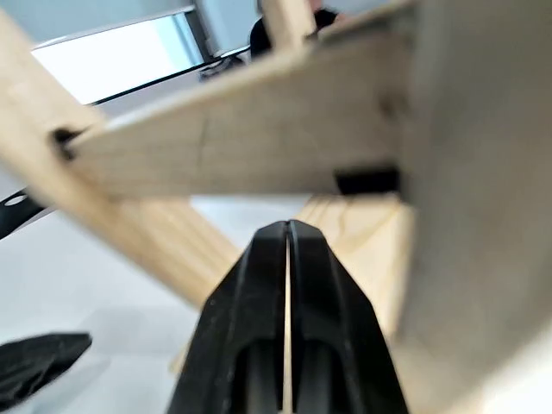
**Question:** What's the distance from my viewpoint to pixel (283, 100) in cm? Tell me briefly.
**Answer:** 6.1 cm or so.

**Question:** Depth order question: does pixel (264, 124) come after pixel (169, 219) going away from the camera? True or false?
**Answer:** False.

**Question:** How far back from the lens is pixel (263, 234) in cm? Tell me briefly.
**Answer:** 8.3 cm.

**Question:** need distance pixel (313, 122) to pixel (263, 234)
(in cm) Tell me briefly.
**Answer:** Close to 3.7 cm.

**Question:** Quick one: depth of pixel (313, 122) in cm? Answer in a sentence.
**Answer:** It's 6.1 cm away.

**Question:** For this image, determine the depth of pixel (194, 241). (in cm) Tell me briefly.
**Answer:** About 16.3 cm from the camera.

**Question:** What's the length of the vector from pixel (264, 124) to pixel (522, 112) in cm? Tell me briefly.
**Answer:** About 4.9 cm apart.

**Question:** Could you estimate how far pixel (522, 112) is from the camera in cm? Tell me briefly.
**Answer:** Approximately 3.7 cm.

